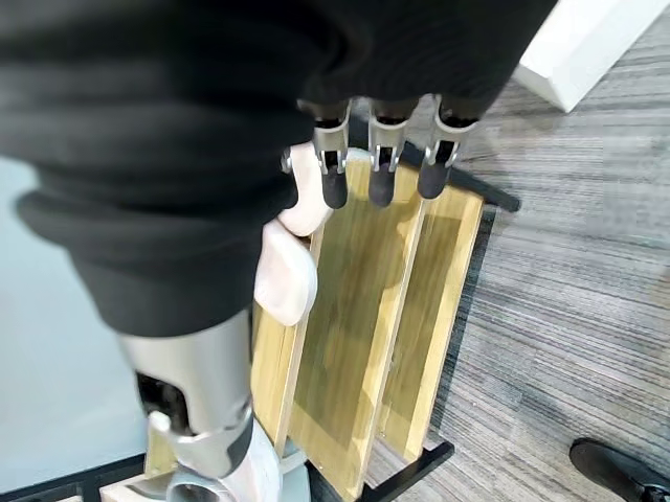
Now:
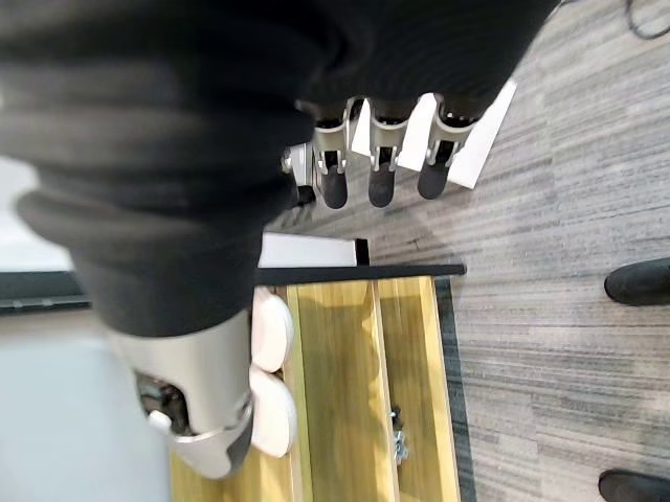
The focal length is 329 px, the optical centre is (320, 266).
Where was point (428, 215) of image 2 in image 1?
[500, 133]
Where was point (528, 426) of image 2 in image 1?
[520, 376]
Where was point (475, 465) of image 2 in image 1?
[451, 395]
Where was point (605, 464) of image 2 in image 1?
[586, 431]
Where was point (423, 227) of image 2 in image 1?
[488, 146]
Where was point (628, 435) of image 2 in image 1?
[623, 413]
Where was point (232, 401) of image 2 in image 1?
on the gripper
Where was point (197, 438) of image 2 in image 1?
on the gripper
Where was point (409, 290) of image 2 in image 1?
[451, 211]
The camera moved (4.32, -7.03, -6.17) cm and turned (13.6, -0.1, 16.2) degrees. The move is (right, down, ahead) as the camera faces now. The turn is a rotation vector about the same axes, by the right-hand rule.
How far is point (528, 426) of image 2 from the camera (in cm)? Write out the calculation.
In image 1: (520, 376)
Lens distortion: small
With the camera's turn undone = (520, 376) rotated by (-13.6, 0.1, -16.2) degrees = (576, 401)
Shift in x = 576 − 528 = 48 px
Pixels from centre = 576 − 320 = 256 px
Depth = (focal length × move right − pixels from centre × move ahead) / shift = (329 × 4.32 − 256 × (-6.17)) / 48 = (1421.28 − (-1579.52)) / 48 = 3000.8 / 48 = 62.5 cm
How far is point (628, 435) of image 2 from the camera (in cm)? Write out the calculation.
In image 1: (623, 413)
Lens distortion: small
With the camera's turn undone = (623, 413) rotated by (-13.6, 0.1, -16.2) degrees = (702, 410)
Shift in x = 702 − 628 = 74 px
Pixels from centre = 702 − 320 = 382 px
Depth = (focal length × move right − pixels from centre × move ahead) / shift = (329 × 4.32 − 382 × (-6.17)) / 74 = (1421.28 − (-2356.94)) / 74 = 3778.22 / 74 = 51.1 cm
